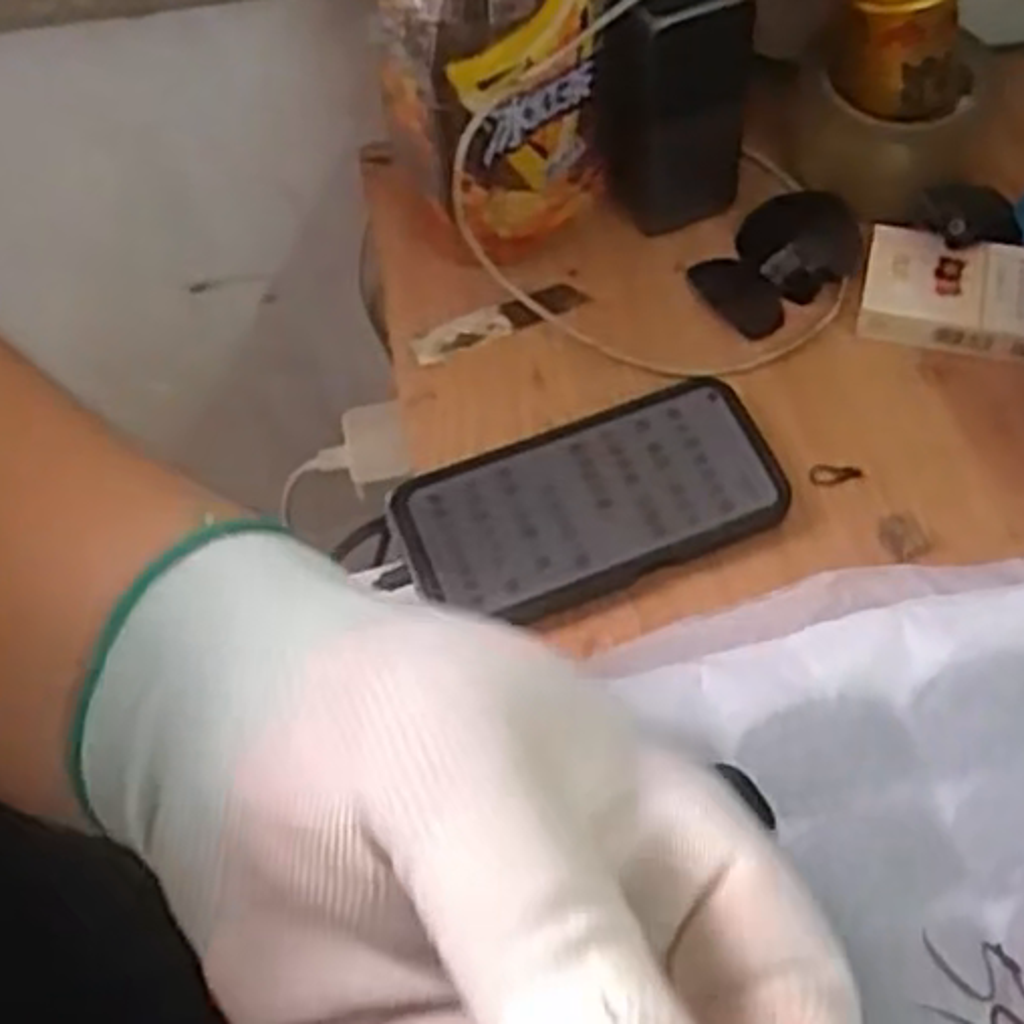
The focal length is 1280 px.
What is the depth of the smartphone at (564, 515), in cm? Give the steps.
Edges: (410, 574), (768, 445)
Physical size parallel to the image plane ≈ 16.4 cm
Size in pixels = sqrt((768 - 410)^2 + (574 - 445)^2) = 381 px
Distance = focal length * physical size / size in pixels = 1280 * 16.4 / 381 = 55.1 cm
